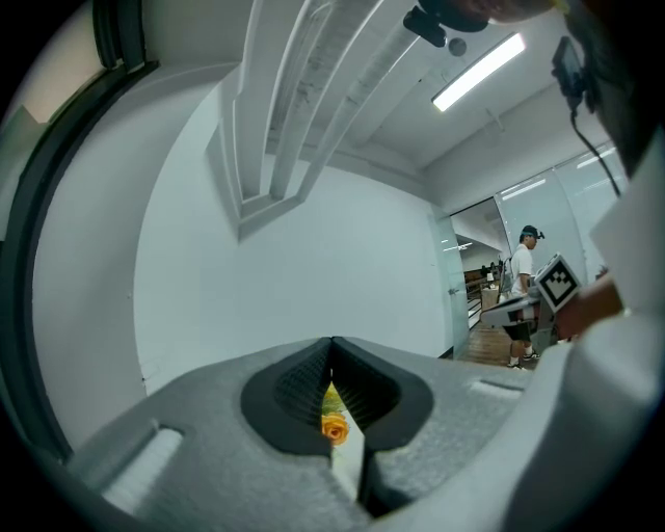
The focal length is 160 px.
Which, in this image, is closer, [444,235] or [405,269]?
[405,269]

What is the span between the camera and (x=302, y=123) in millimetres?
618

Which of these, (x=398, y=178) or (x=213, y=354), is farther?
(x=398, y=178)

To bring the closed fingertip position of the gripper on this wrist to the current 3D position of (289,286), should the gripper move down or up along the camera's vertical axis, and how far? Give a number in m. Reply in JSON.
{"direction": "down", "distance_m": 0.112}

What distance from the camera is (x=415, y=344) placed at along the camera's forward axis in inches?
59.85

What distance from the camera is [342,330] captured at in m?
1.209

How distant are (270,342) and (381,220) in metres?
1.587

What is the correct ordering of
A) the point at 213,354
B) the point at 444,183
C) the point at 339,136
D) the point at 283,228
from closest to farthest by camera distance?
the point at 213,354, the point at 339,136, the point at 283,228, the point at 444,183

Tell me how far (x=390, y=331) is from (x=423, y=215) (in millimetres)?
1787

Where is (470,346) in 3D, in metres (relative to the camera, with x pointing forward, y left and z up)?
(1.945, -2.296, -1.386)

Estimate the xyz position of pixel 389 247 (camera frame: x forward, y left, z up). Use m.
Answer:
(1.639, -0.611, 0.172)

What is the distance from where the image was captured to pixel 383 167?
220.1 centimetres

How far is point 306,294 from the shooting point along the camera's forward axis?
1.158 meters

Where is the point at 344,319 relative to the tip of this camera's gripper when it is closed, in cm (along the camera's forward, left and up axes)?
(112.9, -8.9, -40.3)

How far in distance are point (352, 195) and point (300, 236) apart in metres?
0.772

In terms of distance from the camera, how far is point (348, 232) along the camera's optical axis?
57.31 inches

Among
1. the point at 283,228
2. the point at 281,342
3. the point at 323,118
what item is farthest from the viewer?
the point at 323,118

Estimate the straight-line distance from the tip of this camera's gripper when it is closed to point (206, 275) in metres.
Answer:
0.507

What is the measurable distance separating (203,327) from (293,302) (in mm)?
775

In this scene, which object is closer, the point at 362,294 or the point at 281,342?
the point at 281,342

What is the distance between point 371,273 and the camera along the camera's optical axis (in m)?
1.458

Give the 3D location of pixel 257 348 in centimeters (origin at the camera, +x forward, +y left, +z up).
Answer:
(92.4, 50.6, -57.2)

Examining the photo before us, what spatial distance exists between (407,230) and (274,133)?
1.988m

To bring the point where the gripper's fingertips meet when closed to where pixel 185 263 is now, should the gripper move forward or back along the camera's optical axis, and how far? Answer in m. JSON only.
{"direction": "forward", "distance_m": 0.163}

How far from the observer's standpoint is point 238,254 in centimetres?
102.6

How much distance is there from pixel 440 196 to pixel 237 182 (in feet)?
10.873

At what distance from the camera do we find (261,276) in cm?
105.7
